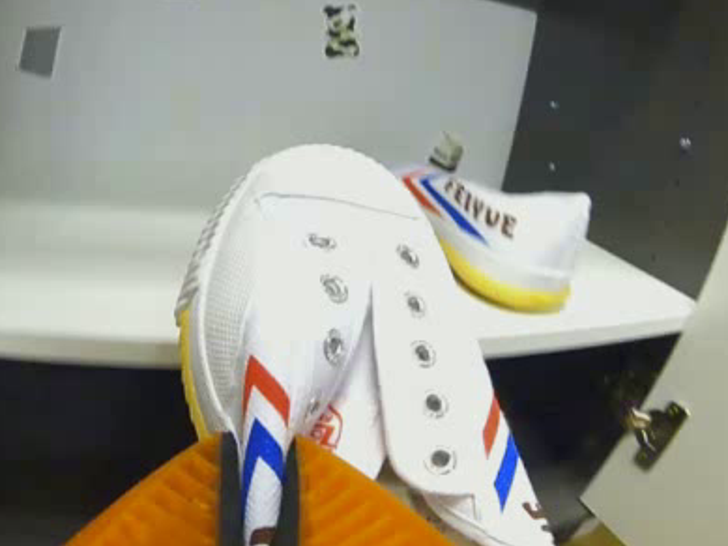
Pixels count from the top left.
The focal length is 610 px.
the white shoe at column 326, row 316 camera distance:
173 millimetres
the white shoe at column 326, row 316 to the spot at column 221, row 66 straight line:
392 millimetres
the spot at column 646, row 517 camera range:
377 millimetres
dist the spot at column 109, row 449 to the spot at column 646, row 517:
398 millimetres
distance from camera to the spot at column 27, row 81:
419 millimetres
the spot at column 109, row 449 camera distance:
393 millimetres
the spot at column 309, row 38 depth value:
491 millimetres
